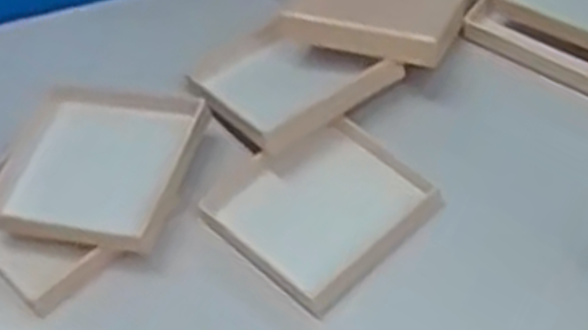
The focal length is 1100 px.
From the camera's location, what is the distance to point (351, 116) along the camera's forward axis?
506 millimetres

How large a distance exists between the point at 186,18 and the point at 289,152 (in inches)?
5.38

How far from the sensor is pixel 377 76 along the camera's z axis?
0.494 meters

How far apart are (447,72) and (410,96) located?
0.072 feet

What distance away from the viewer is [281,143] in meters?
0.490

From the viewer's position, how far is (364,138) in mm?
502

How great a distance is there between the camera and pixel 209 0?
60.0 cm

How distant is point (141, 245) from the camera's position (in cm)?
46.9

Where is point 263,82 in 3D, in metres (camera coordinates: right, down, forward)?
(-0.014, -0.040, 0.534)

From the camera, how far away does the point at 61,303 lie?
482 mm

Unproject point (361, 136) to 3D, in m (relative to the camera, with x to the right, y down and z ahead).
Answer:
(0.031, -0.013, 0.502)

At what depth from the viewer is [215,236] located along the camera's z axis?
0.486 metres

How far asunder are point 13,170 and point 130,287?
77 mm

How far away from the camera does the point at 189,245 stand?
0.487 metres

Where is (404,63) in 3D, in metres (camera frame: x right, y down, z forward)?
(0.050, -0.046, 0.494)

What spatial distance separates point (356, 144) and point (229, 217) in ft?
0.213
